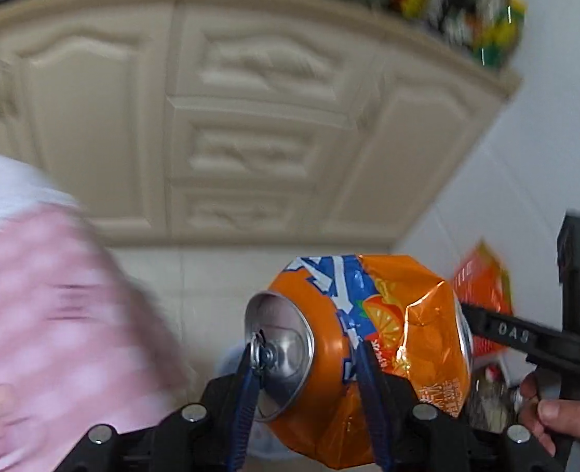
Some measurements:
Depth of the point at (213, 150) from the viewer?
28.4in
Give the depth of the crushed orange soda can at (328, 365) relative to the camera.
3.9in
distance the crushed orange soda can at (328, 365) and the point at (118, 128)
27.7in
What's the depth of the point at (520, 179) in this frame?
26.0in
which one is more distant the point at (211, 171) or the point at (283, 48)
the point at (211, 171)
